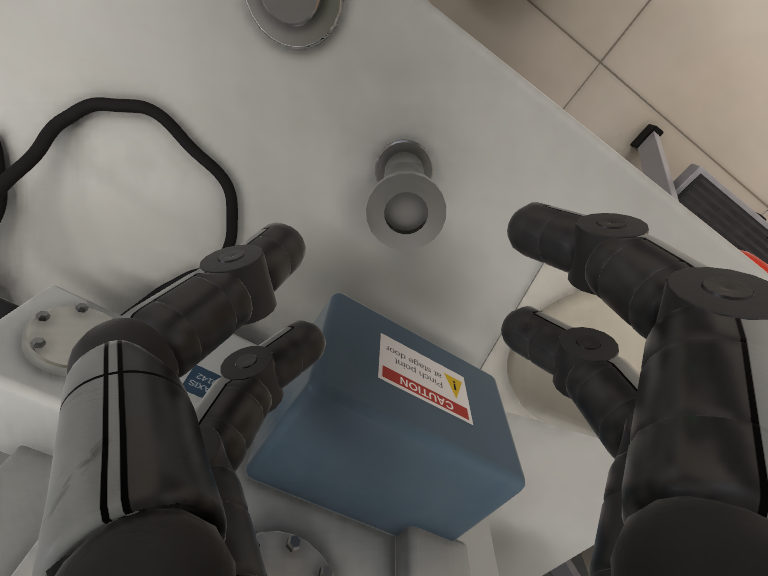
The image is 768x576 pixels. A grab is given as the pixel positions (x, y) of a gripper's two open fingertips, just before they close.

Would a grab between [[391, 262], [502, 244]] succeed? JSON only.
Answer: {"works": false, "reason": "misses"}

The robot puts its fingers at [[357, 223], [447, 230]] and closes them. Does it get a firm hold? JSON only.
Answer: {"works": true}

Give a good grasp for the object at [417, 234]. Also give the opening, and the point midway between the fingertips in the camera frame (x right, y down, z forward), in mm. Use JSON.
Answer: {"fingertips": [[351, 199], [460, 191]], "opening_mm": 61, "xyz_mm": [12, -52, 229]}

